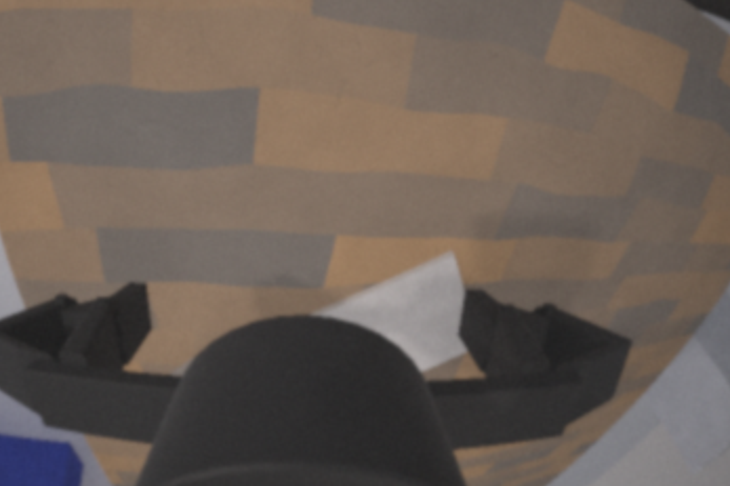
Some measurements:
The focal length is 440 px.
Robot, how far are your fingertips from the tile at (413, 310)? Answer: approximately 5.9 inches
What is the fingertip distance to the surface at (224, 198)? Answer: approximately 3.5 inches
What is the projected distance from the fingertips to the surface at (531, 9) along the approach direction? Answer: approximately 2.5 inches
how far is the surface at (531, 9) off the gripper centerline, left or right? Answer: 4.2 inches right
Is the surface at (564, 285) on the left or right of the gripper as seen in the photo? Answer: right
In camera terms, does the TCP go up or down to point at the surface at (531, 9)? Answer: up
